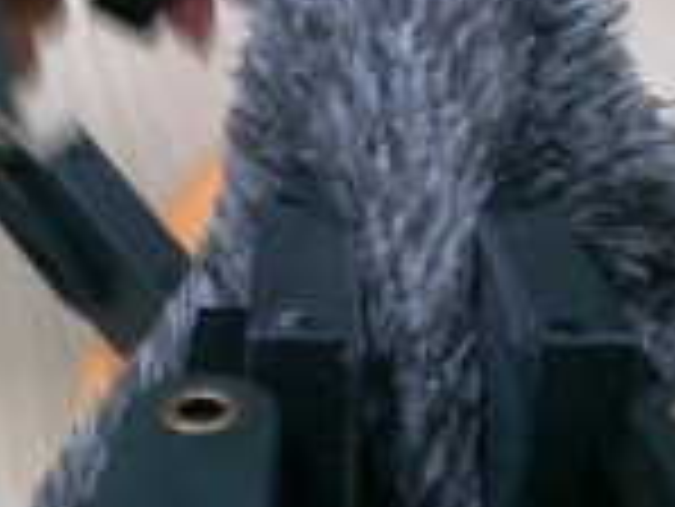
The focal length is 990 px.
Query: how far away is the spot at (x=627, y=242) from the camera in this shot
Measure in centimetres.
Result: 10.5
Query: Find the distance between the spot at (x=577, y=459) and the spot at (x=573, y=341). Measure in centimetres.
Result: 1.0
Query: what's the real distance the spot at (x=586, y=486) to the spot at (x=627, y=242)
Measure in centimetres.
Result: 3.6
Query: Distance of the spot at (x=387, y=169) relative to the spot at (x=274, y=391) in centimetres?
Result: 2.6
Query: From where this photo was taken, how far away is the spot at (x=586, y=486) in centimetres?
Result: 7.7
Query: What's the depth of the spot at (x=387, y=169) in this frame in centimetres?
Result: 9.0
